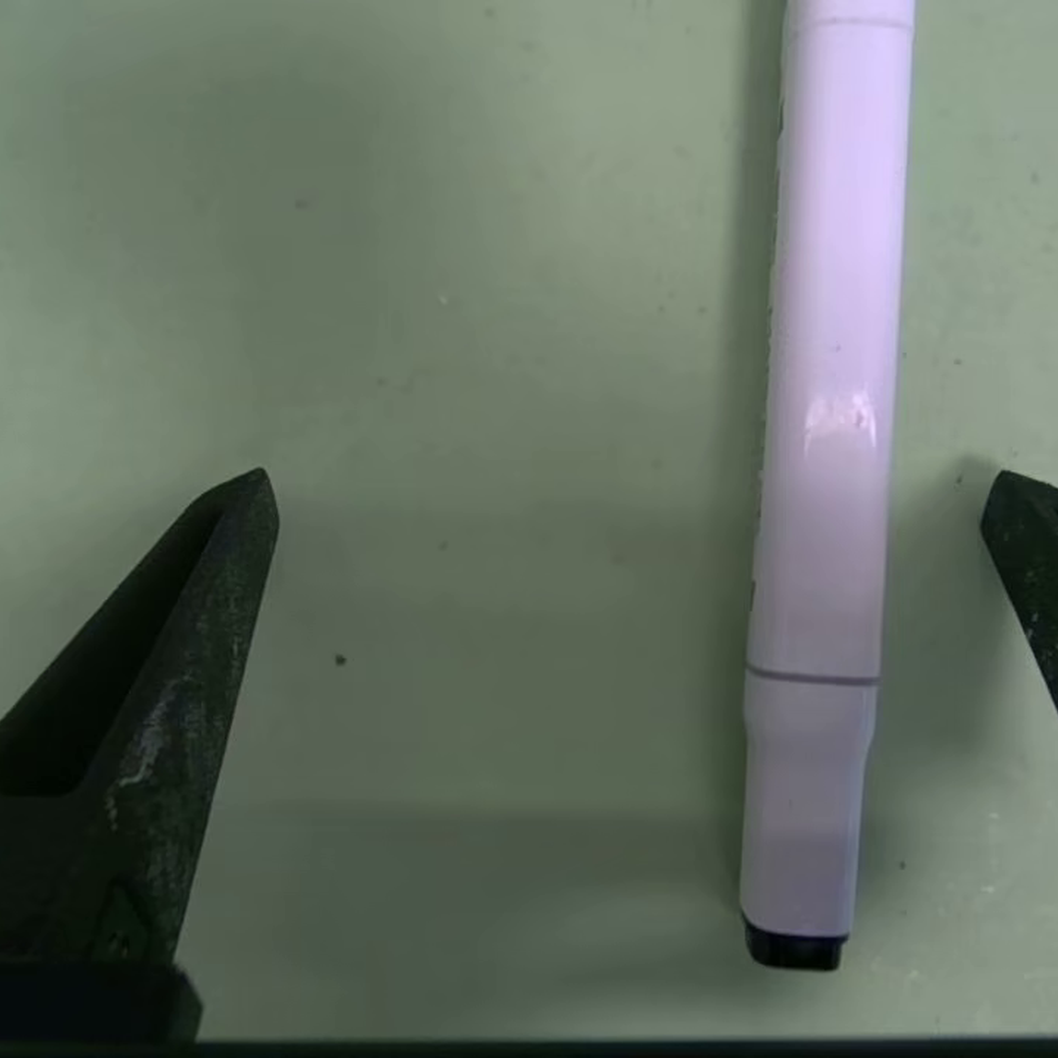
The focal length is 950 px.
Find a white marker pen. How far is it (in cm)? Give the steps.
Pixel: (828, 484)
Endpoints: (762, 479), (890, 486)
Size in pixels = sqrt((890 - 762)^2 + (486 - 479)^2) = 128 px
True size ≈ 1.6 cm
Distance = focal length * true size / size in pixels = 950 * 1.6 / 128 = 11.9 cm
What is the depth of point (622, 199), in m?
0.14
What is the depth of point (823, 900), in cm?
11.9
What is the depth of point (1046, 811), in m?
0.13
